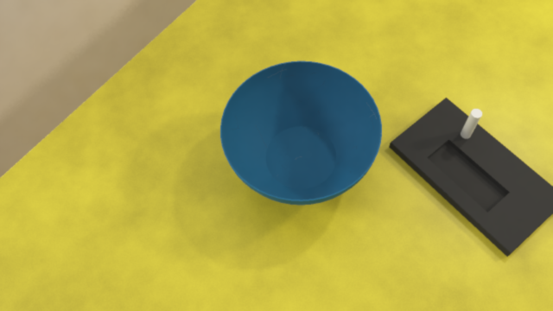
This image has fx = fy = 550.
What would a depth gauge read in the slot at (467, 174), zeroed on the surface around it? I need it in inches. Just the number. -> 0.2
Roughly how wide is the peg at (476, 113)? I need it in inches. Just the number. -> 0.3
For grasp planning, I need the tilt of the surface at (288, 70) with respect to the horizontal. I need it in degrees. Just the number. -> 78
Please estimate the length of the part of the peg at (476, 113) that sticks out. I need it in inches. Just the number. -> 1.3
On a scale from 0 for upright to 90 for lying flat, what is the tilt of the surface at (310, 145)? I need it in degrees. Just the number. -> 90
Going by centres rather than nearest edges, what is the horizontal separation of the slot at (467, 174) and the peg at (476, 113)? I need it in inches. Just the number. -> 1.5
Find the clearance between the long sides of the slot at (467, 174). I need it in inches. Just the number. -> 1.0
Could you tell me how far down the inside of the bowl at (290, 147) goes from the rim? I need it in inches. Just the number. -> 2.0
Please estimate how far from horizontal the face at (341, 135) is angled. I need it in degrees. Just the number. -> 45
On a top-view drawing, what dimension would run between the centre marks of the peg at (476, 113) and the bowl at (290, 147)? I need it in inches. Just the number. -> 5.5
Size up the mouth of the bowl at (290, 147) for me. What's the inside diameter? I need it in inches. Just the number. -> 4.7
